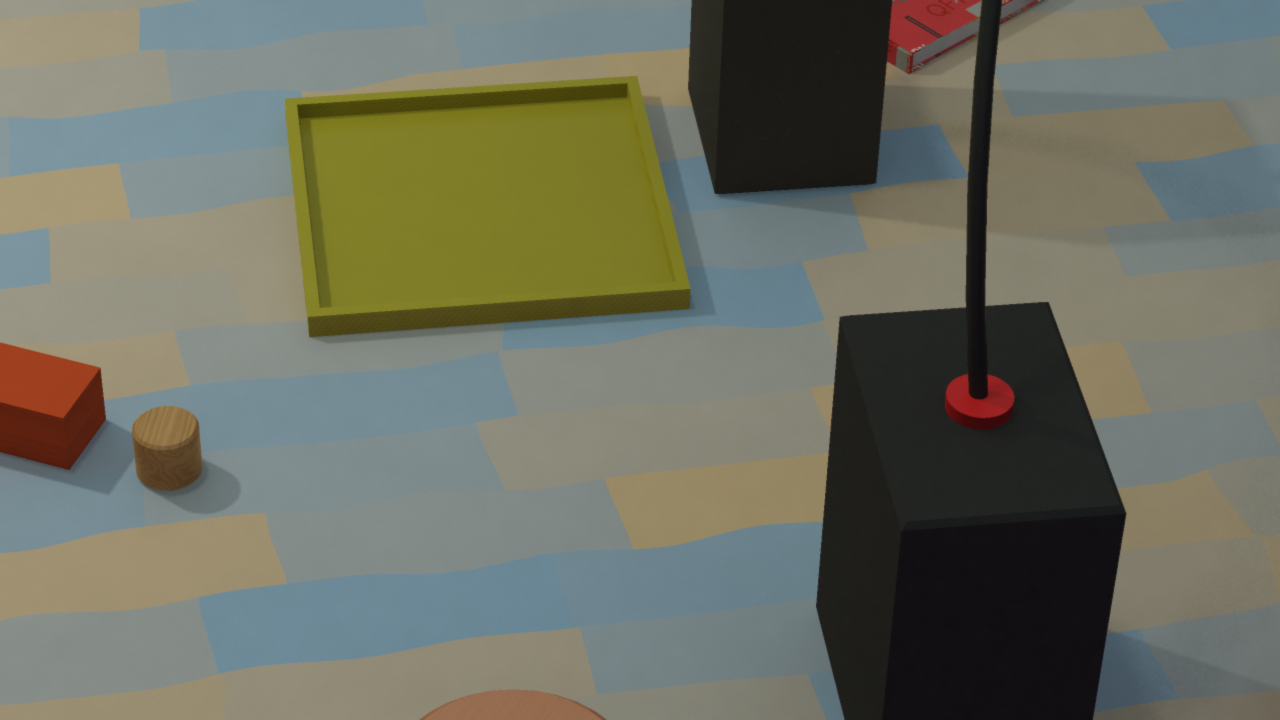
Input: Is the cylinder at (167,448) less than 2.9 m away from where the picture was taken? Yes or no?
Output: Yes
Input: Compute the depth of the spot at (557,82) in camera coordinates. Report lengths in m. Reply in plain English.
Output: Seen from the camera, the spot at (557,82) lies at a depth of 1.41 m.
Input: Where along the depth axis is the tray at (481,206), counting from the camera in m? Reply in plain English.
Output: The z-distance from the camera to the tray at (481,206) is 1.36 m.
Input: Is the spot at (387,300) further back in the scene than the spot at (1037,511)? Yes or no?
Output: Yes
